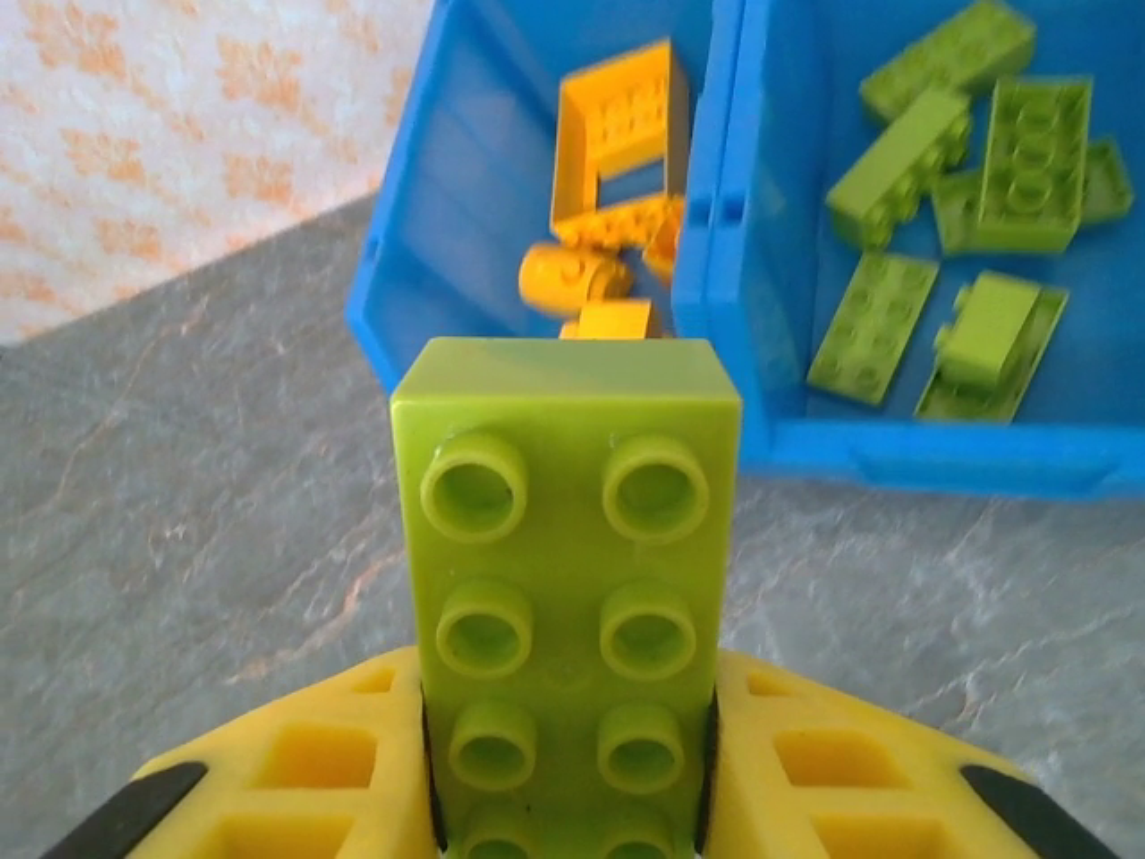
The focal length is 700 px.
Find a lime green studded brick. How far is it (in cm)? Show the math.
Pixel: (924, 142)
Endpoints: (875, 141), (926, 188)
Apparent span = sqrt((926 - 875)^2 + (188 - 141)^2) = 69 px
True span ≈ 2.9 cm
Distance = focal length * true span / apparent span = 700 * 2.9 / 69 = 29.4 cm
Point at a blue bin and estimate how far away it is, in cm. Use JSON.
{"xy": [780, 269], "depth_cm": 25.7}
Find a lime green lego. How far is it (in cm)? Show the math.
Pixel: (566, 466)
Endpoints: (414, 598), (720, 598)
Apparent span = 720 - 414 = 306 px
True span ≈ 3.2 cm
Distance = focal length * true span / apparent span = 700 * 3.2 / 306 = 7.3 cm
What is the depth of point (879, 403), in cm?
28.1
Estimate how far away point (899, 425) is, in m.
0.233
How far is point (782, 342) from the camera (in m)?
0.261
